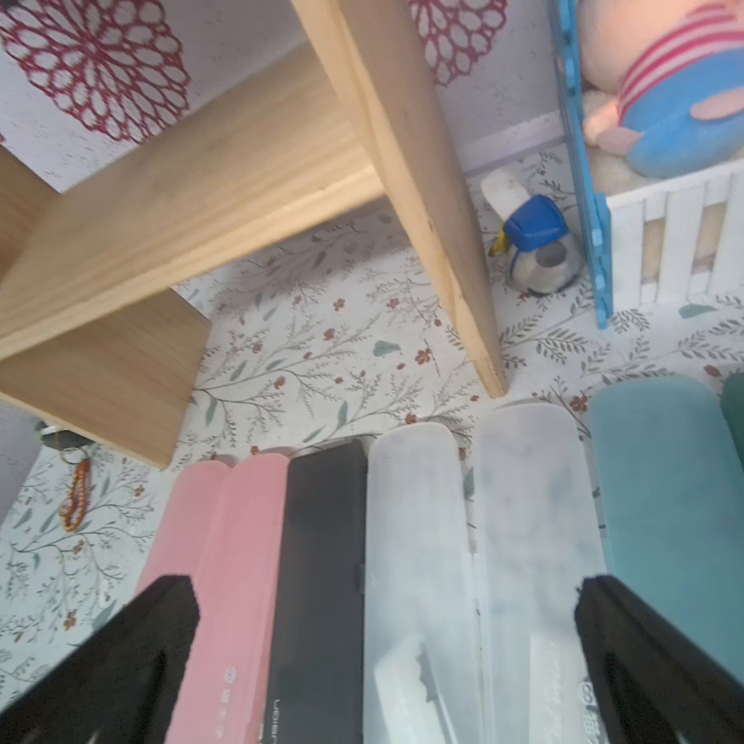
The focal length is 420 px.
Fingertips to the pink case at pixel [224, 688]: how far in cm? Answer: 30.3
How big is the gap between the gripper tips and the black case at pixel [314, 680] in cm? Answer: 24.2
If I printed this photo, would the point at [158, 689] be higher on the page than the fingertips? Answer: no
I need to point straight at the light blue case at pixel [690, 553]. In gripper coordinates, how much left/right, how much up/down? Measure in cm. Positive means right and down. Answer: [17.4, 11.0]
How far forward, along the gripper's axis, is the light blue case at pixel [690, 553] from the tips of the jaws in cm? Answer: 10.7
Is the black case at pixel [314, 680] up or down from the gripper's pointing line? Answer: down
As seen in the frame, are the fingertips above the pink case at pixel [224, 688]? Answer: yes
